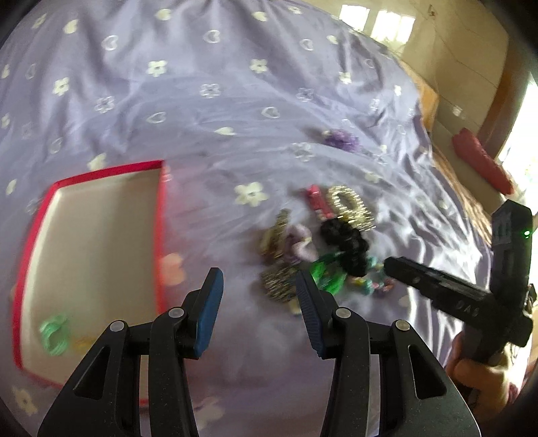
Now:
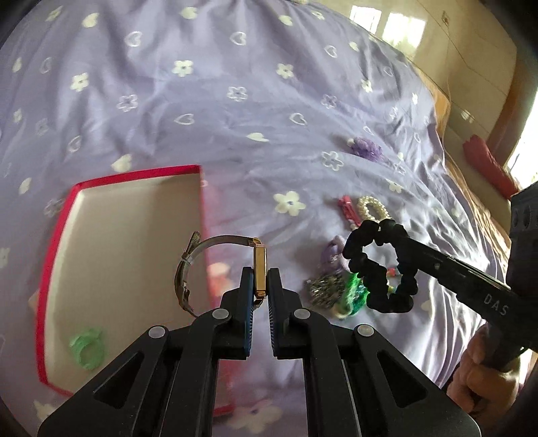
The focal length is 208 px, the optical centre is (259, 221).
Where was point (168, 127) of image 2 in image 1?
[141, 126]
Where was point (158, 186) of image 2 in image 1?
[126, 181]
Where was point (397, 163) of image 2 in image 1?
[378, 155]
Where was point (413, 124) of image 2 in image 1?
[396, 116]
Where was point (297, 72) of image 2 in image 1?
[271, 66]
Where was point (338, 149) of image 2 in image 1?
[311, 141]
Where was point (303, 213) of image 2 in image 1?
[265, 203]
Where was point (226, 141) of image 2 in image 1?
[194, 136]
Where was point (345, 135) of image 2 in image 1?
[320, 127]
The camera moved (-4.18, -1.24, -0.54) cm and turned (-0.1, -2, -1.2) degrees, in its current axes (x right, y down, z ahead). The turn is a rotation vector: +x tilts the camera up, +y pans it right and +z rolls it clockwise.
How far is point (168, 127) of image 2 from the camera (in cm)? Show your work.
In image 1: (141, 126)
Lens distortion: too large to triangulate
Estimated depth ≈ 33.1 cm
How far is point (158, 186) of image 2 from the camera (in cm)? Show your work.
In image 1: (126, 181)
Lens distortion: too large to triangulate
Estimated depth ≈ 26.9 cm
